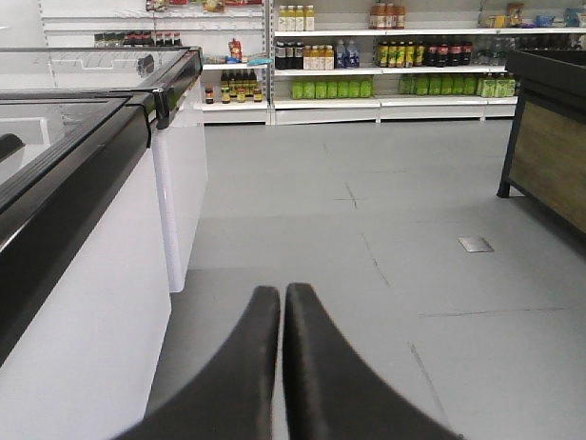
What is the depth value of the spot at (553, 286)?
1800 mm
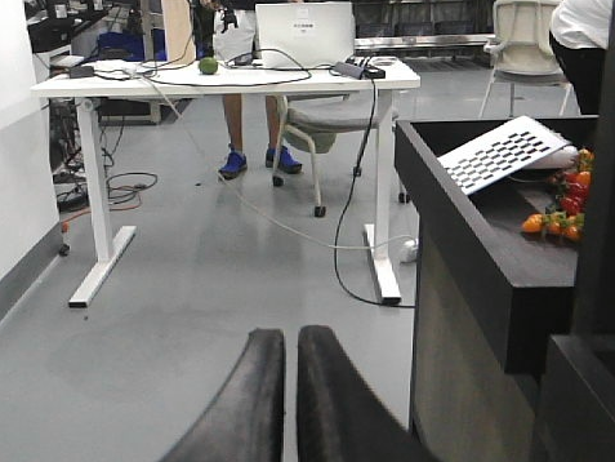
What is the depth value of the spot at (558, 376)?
554 mm
